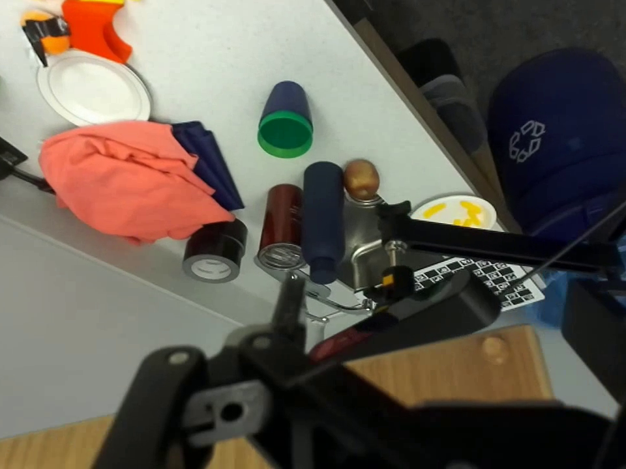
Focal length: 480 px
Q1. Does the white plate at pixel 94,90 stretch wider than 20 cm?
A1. nope

